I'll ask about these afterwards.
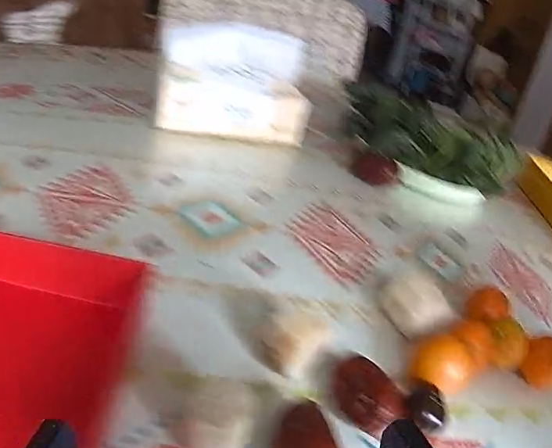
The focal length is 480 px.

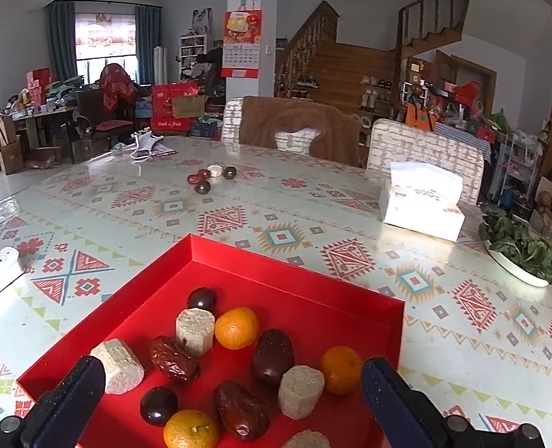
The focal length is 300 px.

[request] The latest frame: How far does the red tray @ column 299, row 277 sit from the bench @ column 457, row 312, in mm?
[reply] 203
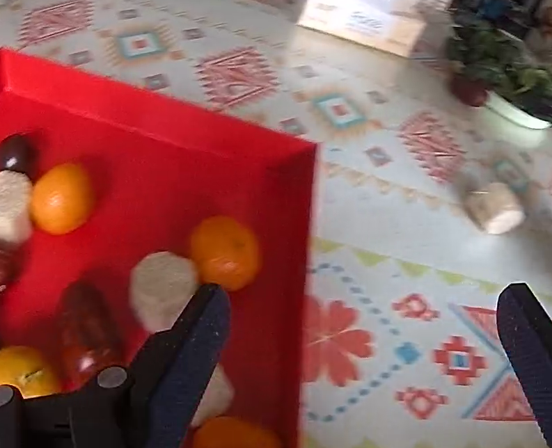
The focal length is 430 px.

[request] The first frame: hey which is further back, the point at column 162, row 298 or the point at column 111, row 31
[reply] point at column 111, row 31
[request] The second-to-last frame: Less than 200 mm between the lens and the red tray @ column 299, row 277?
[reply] No
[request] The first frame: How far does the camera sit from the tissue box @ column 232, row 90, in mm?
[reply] 437
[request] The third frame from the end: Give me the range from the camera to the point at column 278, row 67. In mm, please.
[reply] 470
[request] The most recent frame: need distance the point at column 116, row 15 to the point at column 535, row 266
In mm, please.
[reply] 436
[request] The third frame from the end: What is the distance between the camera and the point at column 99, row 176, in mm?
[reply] 361
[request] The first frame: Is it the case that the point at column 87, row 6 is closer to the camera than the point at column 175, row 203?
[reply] No
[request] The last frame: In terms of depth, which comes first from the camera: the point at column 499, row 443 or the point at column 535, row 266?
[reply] point at column 499, row 443
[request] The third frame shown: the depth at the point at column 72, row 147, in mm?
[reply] 246
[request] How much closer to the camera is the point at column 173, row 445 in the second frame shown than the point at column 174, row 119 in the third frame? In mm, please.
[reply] 125
